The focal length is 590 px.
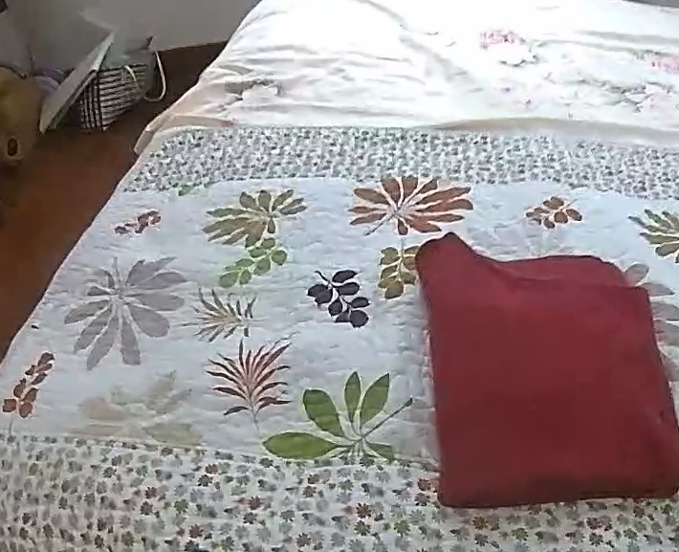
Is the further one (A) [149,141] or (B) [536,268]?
(A) [149,141]

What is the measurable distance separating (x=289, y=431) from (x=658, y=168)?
72.1 cm

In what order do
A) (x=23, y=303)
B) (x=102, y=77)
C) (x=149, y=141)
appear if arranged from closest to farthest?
(x=149, y=141) → (x=23, y=303) → (x=102, y=77)

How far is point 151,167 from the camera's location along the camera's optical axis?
960 mm

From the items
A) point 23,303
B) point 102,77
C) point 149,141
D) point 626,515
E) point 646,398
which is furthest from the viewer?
point 102,77

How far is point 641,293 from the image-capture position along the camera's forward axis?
612 mm

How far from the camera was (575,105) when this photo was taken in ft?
3.363

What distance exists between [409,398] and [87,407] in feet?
1.112

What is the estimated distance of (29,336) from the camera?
680 mm

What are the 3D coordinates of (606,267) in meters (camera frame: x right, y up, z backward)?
(0.314, 0.018, -0.648)

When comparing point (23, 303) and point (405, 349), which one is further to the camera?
point (23, 303)

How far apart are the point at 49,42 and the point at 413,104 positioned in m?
2.185

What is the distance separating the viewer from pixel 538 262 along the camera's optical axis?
26.15 inches

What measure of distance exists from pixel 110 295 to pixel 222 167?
30.1cm

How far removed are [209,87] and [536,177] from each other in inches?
27.79

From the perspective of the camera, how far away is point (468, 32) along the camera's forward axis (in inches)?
51.19

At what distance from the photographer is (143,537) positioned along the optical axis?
1.511 feet

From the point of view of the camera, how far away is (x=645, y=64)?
1.166m

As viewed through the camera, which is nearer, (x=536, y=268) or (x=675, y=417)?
(x=675, y=417)

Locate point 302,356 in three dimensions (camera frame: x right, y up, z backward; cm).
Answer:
(-3.8, -8.1, -59.8)

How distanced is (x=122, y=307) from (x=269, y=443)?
0.935 feet

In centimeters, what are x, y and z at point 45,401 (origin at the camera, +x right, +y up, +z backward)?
(-33.1, -11.8, -58.3)

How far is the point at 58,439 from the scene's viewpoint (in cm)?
54.3
